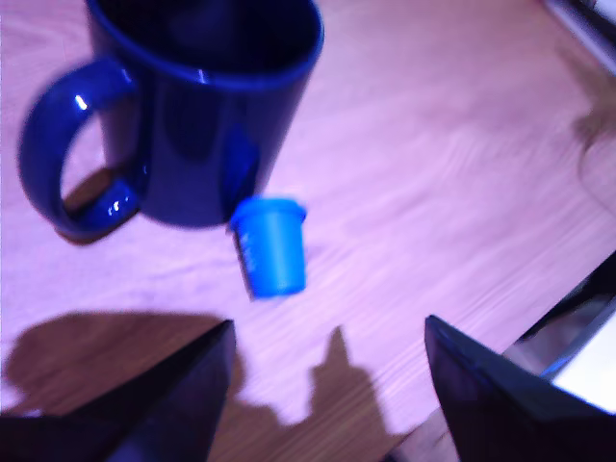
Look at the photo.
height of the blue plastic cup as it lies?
3.5cm
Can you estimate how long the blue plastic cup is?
4.3cm
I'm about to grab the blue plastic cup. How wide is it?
2.8cm
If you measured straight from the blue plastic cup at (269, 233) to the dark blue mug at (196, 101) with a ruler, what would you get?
6.8cm
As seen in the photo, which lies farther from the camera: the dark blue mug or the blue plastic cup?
the blue plastic cup
